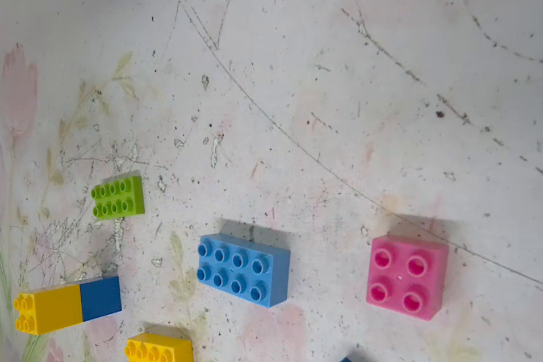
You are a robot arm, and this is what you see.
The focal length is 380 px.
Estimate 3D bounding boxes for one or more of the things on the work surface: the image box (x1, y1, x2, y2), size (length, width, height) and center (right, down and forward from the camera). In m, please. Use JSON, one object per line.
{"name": "light blue toy brick", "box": [197, 234, 290, 307], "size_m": [0.062, 0.034, 0.023], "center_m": [-0.019, 0.055, 0.251]}

